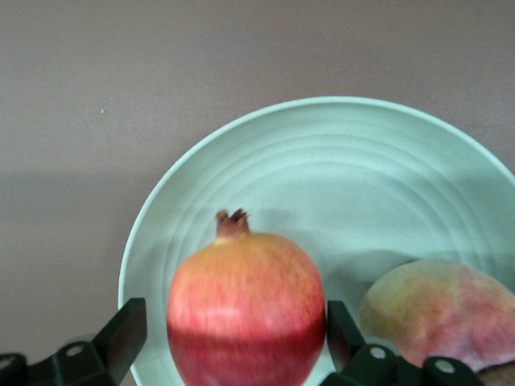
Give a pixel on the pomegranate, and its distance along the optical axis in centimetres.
x=245, y=310, 11.6 cm
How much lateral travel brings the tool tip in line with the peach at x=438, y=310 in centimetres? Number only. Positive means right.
+8.2
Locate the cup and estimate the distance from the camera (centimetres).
not visible
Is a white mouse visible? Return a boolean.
false
